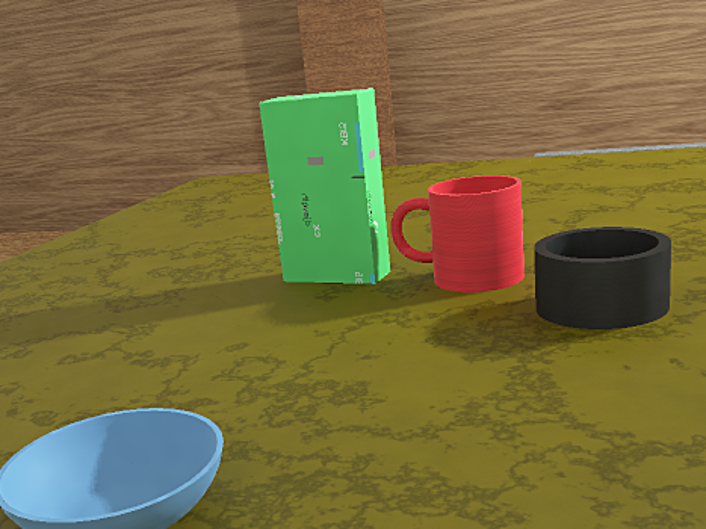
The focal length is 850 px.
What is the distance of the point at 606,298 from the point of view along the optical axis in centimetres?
58.7

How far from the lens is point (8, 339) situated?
71.0 cm

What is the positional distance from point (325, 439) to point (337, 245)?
299mm

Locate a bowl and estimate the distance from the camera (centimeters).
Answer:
(111, 476), 44.2 centimeters

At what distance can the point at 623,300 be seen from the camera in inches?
23.09

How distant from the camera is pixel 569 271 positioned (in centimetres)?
59.3

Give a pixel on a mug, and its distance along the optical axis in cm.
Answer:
[469,233], 68.7 cm

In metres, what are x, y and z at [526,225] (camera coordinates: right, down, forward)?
(0.176, -0.038, 0.885)

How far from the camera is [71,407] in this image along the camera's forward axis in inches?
21.84

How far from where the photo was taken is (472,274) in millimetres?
696

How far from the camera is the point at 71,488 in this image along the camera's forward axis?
430mm

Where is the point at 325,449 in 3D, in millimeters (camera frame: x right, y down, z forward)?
(-15, 103, 463)

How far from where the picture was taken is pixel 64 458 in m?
0.439

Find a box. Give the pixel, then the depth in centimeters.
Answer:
(327, 186), 73.9 centimeters
